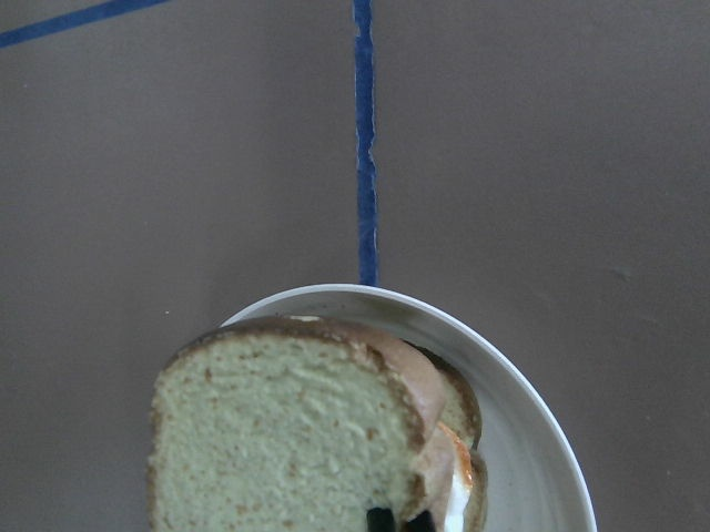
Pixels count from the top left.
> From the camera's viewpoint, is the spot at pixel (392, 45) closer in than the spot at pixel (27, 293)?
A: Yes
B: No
A
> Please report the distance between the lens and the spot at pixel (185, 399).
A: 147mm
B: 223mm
A
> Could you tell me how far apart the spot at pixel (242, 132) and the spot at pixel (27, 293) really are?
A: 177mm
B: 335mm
A
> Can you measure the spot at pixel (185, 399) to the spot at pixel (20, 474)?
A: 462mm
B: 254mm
B
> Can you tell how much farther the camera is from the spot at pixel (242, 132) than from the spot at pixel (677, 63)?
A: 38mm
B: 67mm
B
